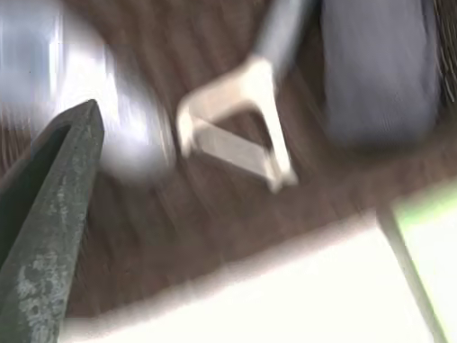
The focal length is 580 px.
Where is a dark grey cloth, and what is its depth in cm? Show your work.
Location: (379, 23)
Edge pixels: (322, 28), (434, 24)
Size in pixels = sqrt((434 - 322)^2 + (28 - 24)^2) = 112 px
Physical size ≈ 6.5 cm
Distance = focal length * physical size / size in pixels = 580 * 6.5 / 112 = 33.7 cm
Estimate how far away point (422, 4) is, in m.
0.335
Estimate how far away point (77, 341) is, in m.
0.342
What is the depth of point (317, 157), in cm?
35.1
